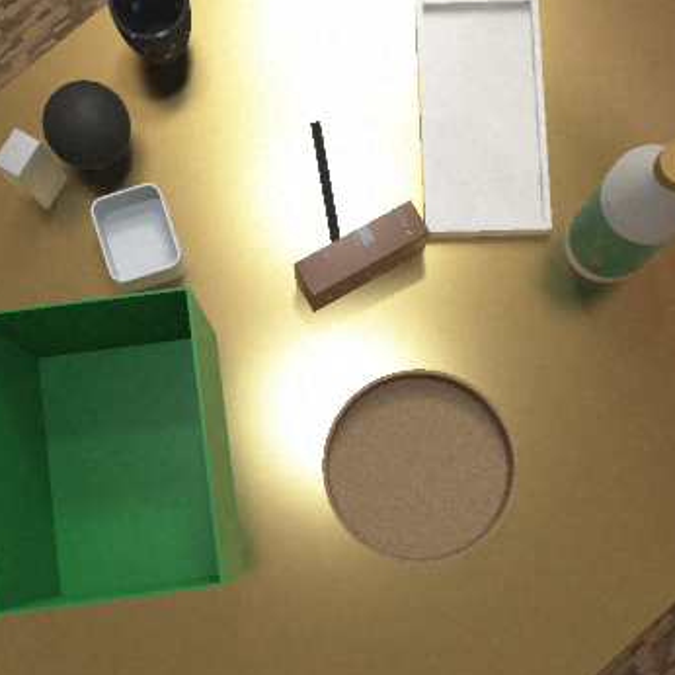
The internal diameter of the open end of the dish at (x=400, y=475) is 14.1 centimetres.
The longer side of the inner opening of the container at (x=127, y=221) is 6.6 centimetres.
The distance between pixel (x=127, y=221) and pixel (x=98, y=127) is 8.0 centimetres.
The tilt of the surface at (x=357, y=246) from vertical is 90°.
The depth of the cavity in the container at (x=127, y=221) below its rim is 3.0 centimetres.
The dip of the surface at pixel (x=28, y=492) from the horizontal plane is 90°.
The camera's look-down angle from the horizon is 79°.
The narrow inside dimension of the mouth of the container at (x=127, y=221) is 5.2 centimetres.
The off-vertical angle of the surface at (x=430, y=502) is 90°.
